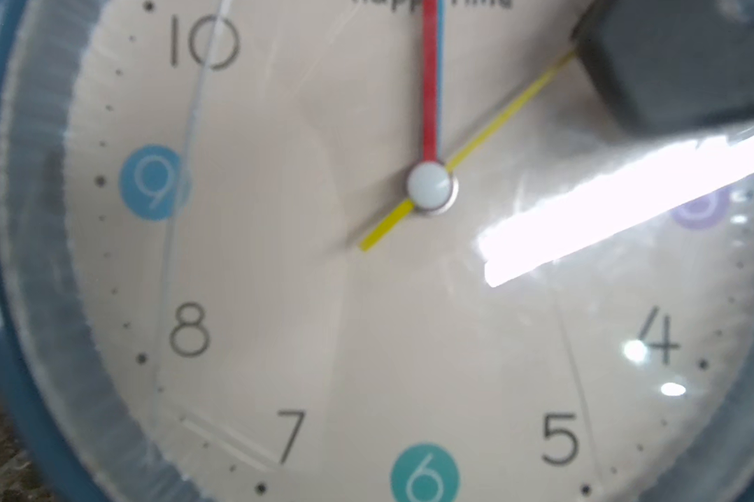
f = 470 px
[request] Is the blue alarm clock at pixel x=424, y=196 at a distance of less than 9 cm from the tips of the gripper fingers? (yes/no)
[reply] Yes
